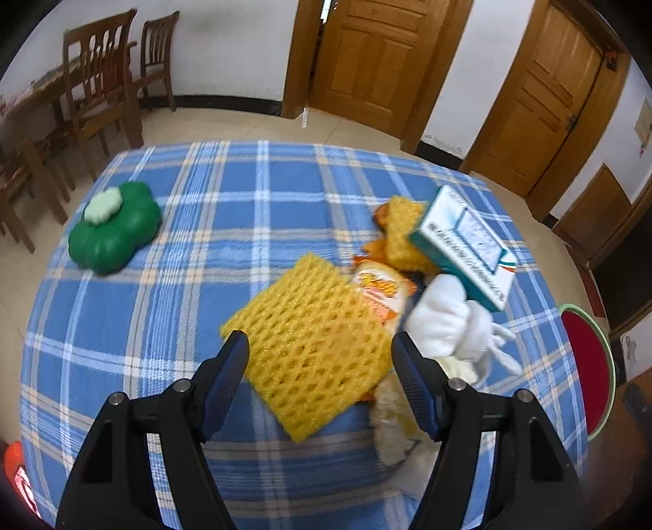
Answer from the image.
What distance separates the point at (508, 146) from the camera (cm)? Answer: 140.9 centimeters
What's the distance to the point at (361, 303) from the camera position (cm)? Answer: 13.7 centimeters
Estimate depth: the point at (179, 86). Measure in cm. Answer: 137.5 centimeters
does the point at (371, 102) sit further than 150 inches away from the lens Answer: no
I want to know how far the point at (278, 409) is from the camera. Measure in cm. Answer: 10.6 centimeters
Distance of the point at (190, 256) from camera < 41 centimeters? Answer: yes
